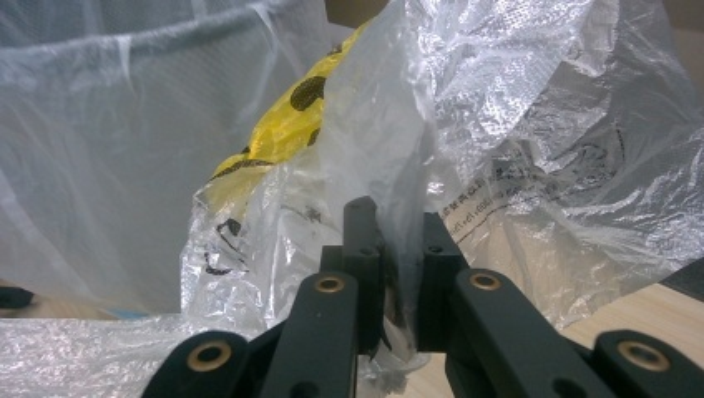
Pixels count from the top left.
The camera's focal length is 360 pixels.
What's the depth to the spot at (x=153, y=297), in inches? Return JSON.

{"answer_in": 8.5}

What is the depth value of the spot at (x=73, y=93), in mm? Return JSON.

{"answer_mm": 139}

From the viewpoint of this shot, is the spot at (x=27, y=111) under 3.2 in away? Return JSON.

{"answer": false}

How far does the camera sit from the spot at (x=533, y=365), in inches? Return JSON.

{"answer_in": 2.0}

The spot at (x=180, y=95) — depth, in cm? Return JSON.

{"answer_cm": 15.4}

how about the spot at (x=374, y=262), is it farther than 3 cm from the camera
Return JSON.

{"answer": true}

